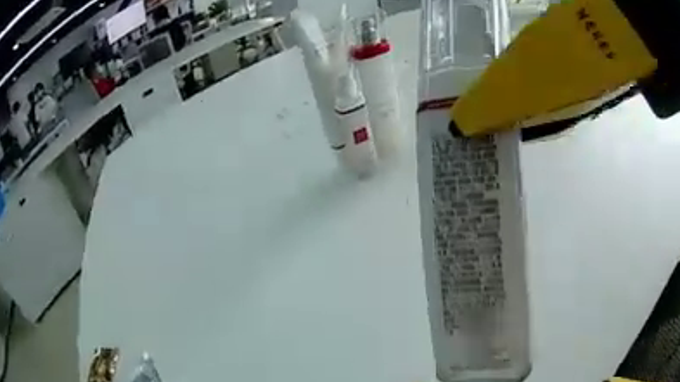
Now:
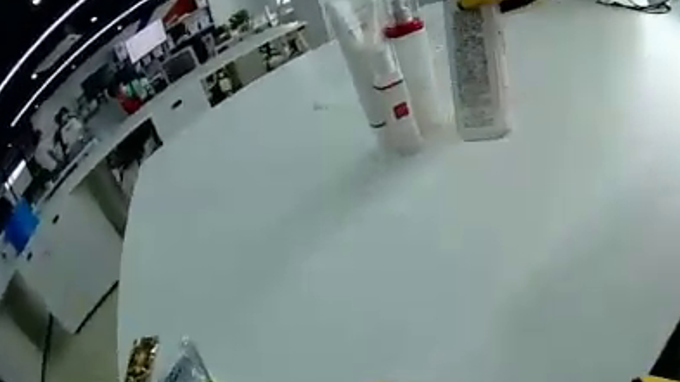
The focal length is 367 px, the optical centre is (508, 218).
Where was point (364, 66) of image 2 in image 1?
[327, 88]
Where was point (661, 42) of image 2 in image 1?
hidden
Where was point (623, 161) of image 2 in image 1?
[577, 199]
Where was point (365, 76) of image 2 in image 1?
[328, 99]
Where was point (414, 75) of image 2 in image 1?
[376, 99]
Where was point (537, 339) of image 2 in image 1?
hidden
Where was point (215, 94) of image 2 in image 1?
[187, 83]
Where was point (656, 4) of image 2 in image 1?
hidden
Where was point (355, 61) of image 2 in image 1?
[319, 82]
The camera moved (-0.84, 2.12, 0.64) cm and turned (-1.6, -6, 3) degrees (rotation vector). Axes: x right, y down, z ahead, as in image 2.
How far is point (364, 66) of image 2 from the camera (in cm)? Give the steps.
In image 1: (327, 88)
Lens distortion: too large to triangulate
Estimated depth ≈ 31.3 cm
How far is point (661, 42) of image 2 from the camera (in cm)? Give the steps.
In image 1: hidden, so can't triangulate
Estimated depth ≈ 59.6 cm
